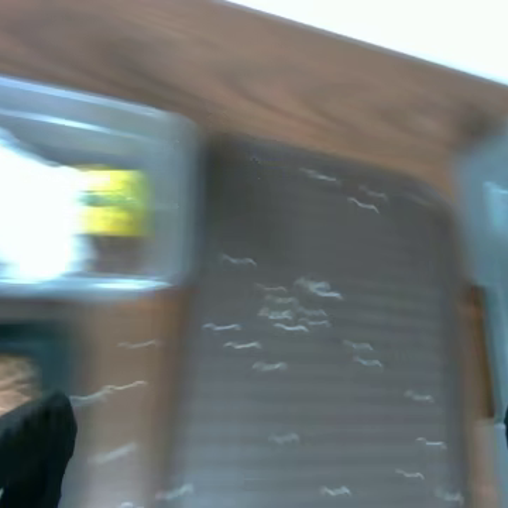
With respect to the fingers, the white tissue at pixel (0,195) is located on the left.
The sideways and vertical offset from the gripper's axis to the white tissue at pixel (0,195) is 210 mm left and 33 mm down.
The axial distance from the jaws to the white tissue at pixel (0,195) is 240 mm.
